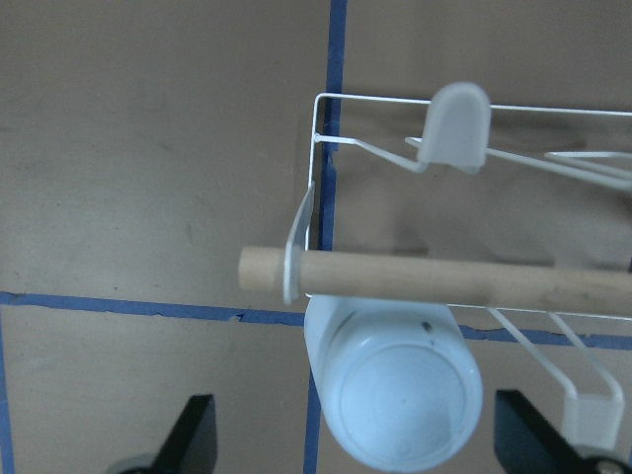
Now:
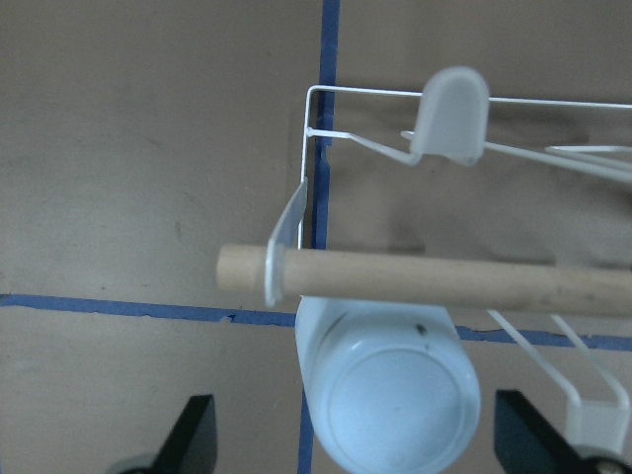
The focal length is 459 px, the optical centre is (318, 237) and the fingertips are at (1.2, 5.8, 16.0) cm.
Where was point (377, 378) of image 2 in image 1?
[386, 372]
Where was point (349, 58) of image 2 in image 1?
[355, 67]
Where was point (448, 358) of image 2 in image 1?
[452, 354]
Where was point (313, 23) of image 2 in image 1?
[320, 33]
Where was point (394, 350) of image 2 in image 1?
[402, 345]
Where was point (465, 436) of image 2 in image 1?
[468, 428]
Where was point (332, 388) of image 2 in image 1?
[343, 382]
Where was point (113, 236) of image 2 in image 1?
[126, 238]
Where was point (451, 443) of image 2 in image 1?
[455, 434]
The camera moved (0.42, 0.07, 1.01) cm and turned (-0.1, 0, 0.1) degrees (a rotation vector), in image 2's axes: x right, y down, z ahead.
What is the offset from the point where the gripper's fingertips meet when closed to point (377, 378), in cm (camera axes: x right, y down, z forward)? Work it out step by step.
Match in image 1: (386, 372)
Lens distortion: small
Without the rotation = (386, 372) rotated by (0.1, 0, -0.1) degrees = (386, 371)
Shift in x = 386 - 377 = 9 px, too small to triangulate
Depth by eye ~ 14.9 cm
Right of the camera = (x - centre x) * depth / focal length = (377 - 318) * 14.9 / 459 = 1.9 cm
Down from the camera = (y - centre y) * depth / focal length = (378 - 237) * 14.9 / 459 = 4.6 cm
Offset = (right, down, depth) - fingertips = (1.9, 4.6, 14.9) - (1.2, 5.8, 16.0) = (0.7, -1.2, -1.1) cm
Is that point where the fingertips would close? maybe
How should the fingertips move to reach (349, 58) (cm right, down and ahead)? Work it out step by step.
Match in image 1: (355, 67)
Lens distortion: small
Without the rotation = (355, 67) rotated by (0.1, 0, -0.1) degrees = (355, 66)
Shift in y = 66 - 58 = 8 px, too small to triangulate
Depth by eye ~ 27.7 cm
Right of the camera = (x - centre x) * depth / focal length = (349 - 318) * 27.7 / 459 = 1.9 cm
Down from the camera = (y - centre y) * depth / focal length = (58 - 237) * 27.7 / 459 = -10.8 cm
Offset = (right, down, depth) - fingertips = (1.9, -10.8, 27.7) - (1.2, 5.8, 16.0) = (0.7, -16.6, 11.7) cm
Is that point where the fingertips would close? no
